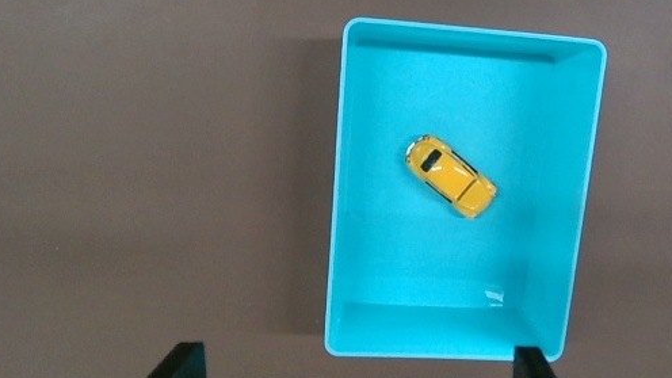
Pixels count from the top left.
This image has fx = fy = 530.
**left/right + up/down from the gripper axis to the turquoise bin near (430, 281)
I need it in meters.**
The in-plane displacement from the gripper axis to the turquoise bin near (430, 281) amounts to 0.051 m to the right and 0.122 m down.

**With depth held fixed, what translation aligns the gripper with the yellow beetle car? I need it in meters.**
The sideways and vertical offset from the gripper's axis to the yellow beetle car is 0.049 m to the right and 0.024 m up.

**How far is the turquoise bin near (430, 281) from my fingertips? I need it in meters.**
Distance from the fingertips to the turquoise bin: 0.450 m.

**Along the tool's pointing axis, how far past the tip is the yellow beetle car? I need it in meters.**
Projected onto the approach axis, the distance from the fingertips to the yellow beetle car comes to 0.380 m.

